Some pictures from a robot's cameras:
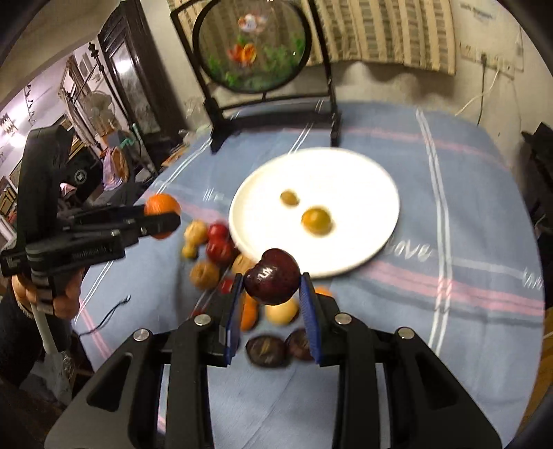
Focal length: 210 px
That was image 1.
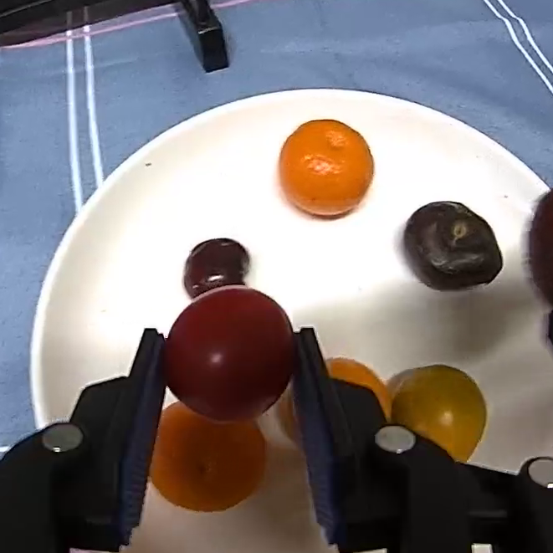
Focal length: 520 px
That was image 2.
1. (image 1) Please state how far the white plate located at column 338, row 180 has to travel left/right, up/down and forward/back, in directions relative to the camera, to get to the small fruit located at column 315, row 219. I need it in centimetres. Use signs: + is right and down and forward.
(-5.8, +7.0, -7.9)
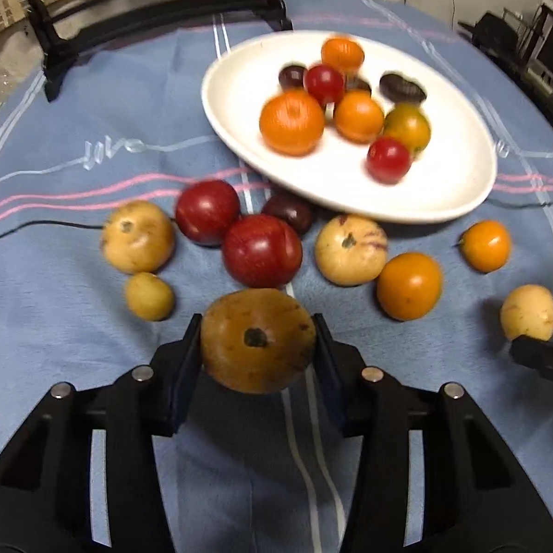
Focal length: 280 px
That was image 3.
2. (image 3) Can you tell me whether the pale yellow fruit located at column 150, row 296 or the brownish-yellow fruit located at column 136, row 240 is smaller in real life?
pale yellow fruit
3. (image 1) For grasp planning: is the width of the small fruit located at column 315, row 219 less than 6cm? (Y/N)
Y
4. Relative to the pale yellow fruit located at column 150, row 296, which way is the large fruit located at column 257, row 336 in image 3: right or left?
right
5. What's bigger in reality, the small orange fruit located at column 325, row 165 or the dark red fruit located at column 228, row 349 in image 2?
small orange fruit
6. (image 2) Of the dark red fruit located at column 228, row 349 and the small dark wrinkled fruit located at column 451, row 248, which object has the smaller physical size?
dark red fruit
